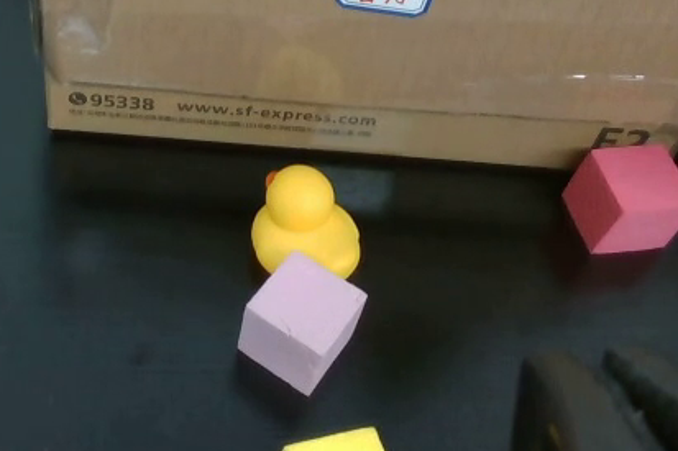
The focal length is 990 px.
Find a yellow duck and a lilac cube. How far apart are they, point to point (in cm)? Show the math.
Yellow duck: at (301, 218), depth ≈ 43.6 cm
Lilac cube: at (301, 320), depth ≈ 39.8 cm
Offset across the image ≈ 3.9 cm
Depth offset = 43.6 - 39.8 = 3.8 cm
Distance = √(offset across the image² + depth offset²) = √(3.9² + 3.8²) = 5.4 cm
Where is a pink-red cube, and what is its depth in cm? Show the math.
Location: (629, 199)
Opposite edges: (625, 148), (633, 249)
Size in pixels = √((633 - 625)² + (249 - 148)²) = 101 px
True size ≈ 4.9 cm
Depth = focal length × true size / size in pixels = 990 × 4.9 / 101 = 48.0 cm
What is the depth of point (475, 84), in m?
0.46
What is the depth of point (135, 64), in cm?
45.2
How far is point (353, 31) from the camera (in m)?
0.43
